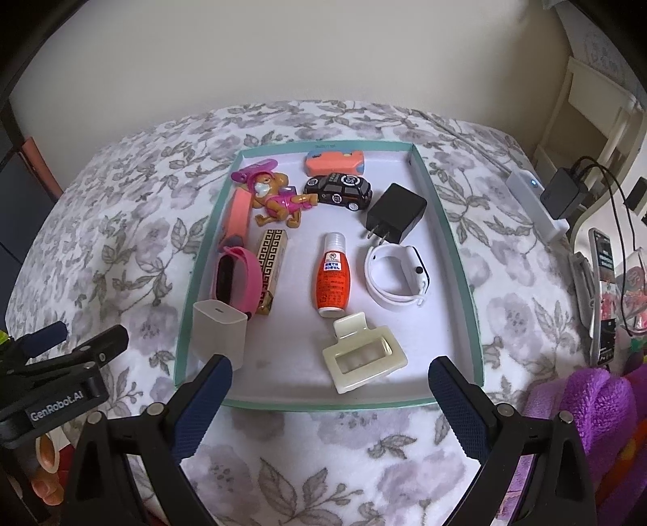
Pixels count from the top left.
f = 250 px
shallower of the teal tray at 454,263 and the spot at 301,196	the teal tray at 454,263
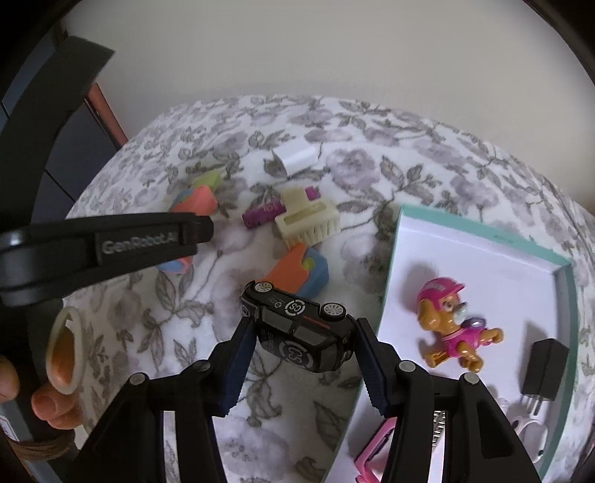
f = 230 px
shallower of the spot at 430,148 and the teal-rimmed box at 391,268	the teal-rimmed box at 391,268
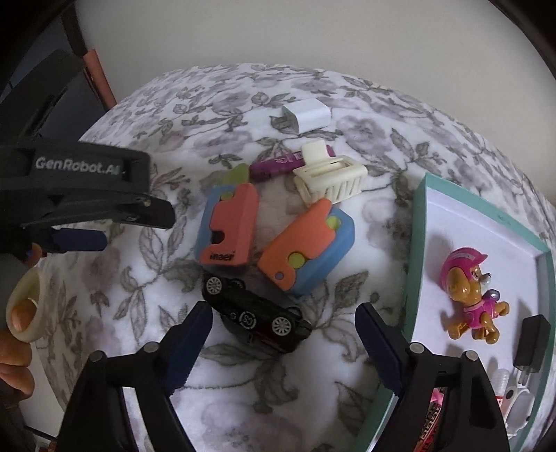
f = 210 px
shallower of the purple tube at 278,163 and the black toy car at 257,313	the black toy car
